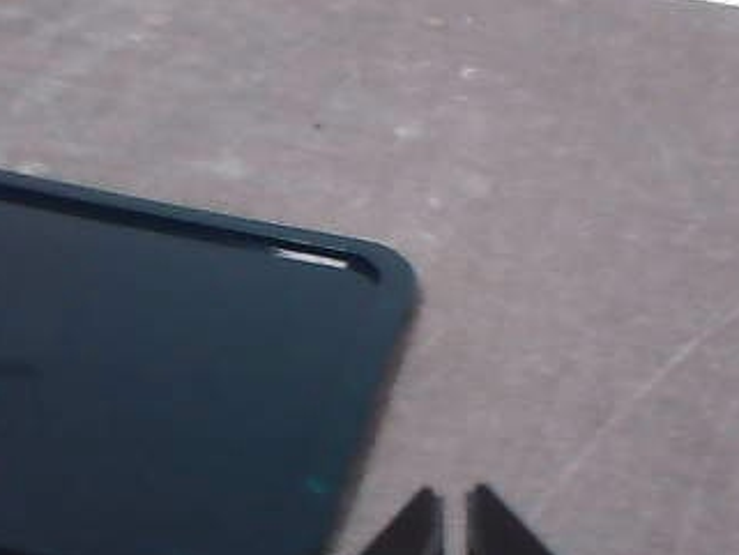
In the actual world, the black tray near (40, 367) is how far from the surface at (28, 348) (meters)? 0.010 metres
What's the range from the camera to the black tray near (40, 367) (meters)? 0.311 metres
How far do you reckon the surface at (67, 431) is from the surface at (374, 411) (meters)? 0.085 metres
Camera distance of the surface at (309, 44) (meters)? 0.540 metres
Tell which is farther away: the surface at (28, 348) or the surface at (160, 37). the surface at (160, 37)
